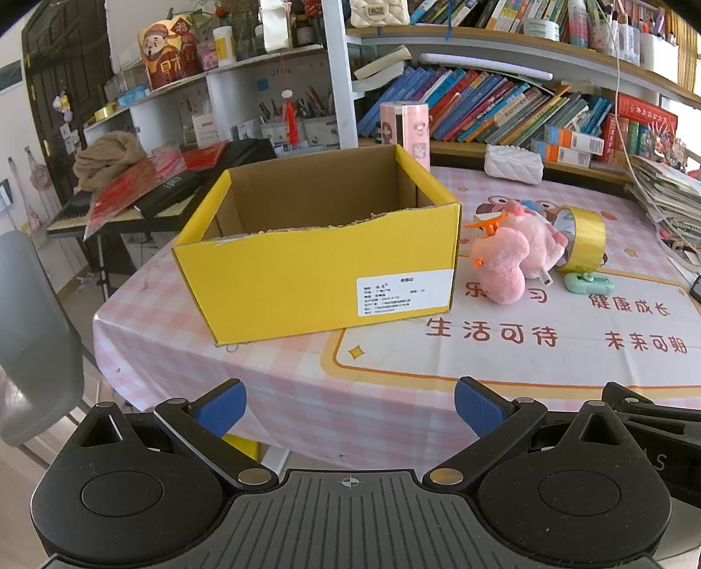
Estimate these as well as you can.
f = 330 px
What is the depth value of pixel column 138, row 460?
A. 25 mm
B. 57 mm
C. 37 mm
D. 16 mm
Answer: B. 57 mm
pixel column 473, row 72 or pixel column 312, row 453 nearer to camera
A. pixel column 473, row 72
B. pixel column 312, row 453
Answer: B. pixel column 312, row 453
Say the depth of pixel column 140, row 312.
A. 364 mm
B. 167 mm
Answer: A. 364 mm
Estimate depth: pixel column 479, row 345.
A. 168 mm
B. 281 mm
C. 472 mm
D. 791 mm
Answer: B. 281 mm
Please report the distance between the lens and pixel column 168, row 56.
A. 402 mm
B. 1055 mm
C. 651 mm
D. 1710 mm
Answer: C. 651 mm
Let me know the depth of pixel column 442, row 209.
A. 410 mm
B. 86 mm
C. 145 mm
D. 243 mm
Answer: D. 243 mm
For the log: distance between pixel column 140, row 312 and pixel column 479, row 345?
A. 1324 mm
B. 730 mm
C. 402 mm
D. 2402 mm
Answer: C. 402 mm
